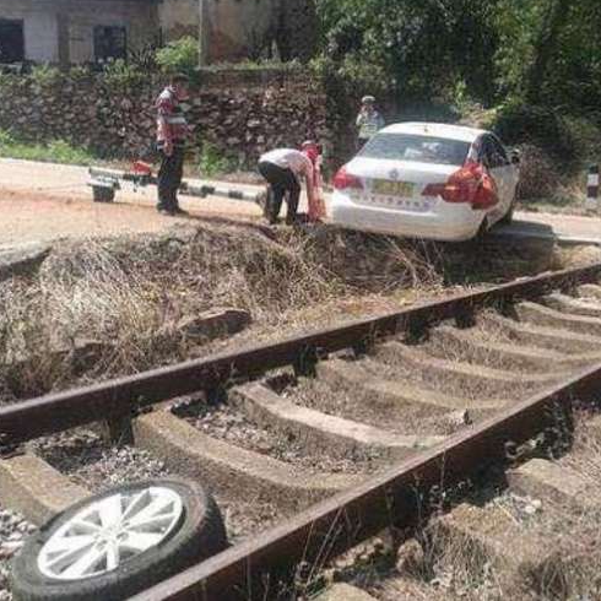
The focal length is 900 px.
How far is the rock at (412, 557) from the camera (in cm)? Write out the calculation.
Edge pixels: (412, 539), (412, 575)
Actual size ≈ 13.7 cm
Apparent size = 575 - 539 = 36 px
Depth = focal length * actual size / apparent size = 900 * 13.7 / 36 = 342.5 cm
